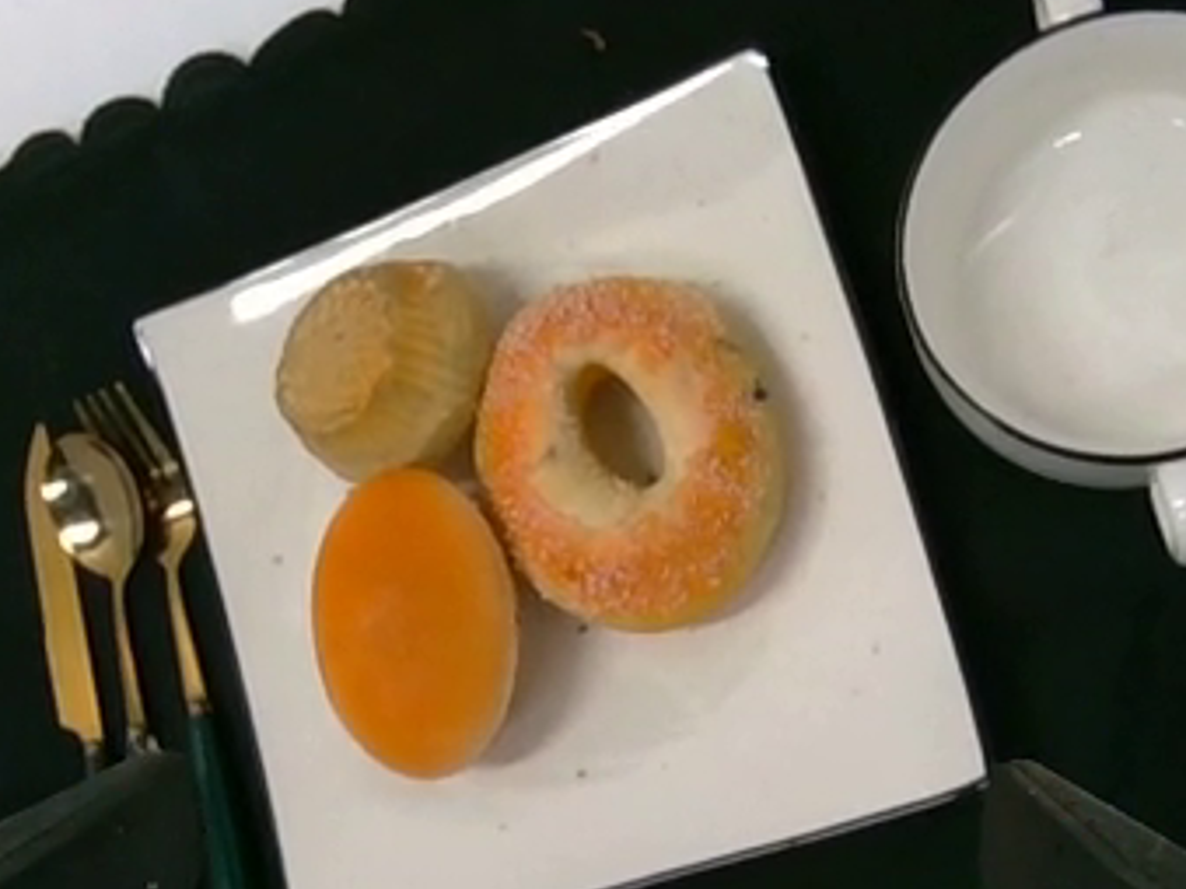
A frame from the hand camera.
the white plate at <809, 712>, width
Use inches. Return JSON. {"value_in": 8.2}
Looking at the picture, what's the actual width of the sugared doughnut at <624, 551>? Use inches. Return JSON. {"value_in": 3.3}
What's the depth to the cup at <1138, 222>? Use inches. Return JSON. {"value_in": 13.9}
